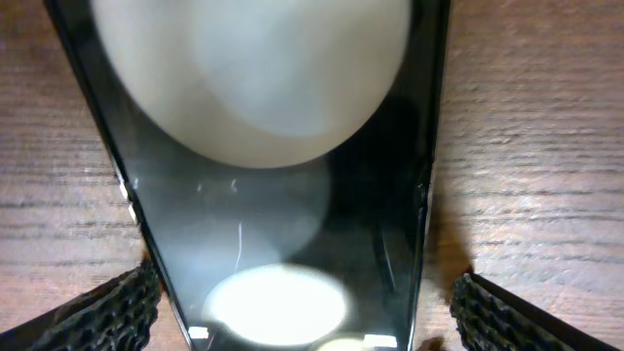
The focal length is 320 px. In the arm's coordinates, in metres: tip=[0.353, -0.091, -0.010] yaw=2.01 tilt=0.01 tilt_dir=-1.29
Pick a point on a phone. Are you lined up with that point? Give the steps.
Phone: pixel (306, 229)
Spot straight below the gripper: (309, 286)
Offset right in the image ≈ -0.001 m
Offset up in the image ≈ 0.021 m
Image right, in the arm's axes = (cos(yaw), sin(yaw)) = (cos(2.01), sin(2.01)) = (-0.425, 0.905)
Image up, in the arm's axes = (-sin(yaw), cos(yaw)) = (-0.905, -0.425)
Move = offset right · image right + offset up · image up = -0.001 · (-0.425, 0.905) + 0.021 · (-0.905, -0.425) = (-0.019, -0.010) m
Goal = tip + move = (0.353, -0.091) + (-0.019, -0.010) = (0.334, -0.101) m
Length of the move = √((-0.019)² + (-0.010)²) = 0.021 m
Lined up (within 0.02 m)? 0.021 ≥ 0.02, so no
